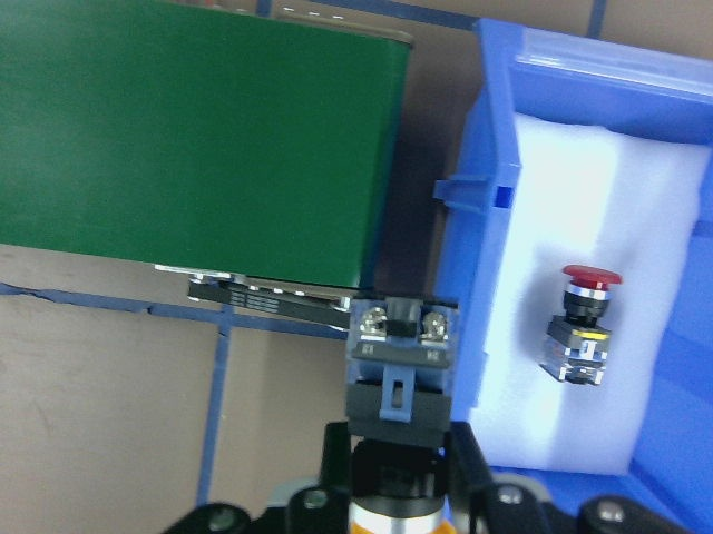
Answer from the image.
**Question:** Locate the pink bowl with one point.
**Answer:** no pink bowl in view

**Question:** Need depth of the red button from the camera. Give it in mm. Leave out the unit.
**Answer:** 361

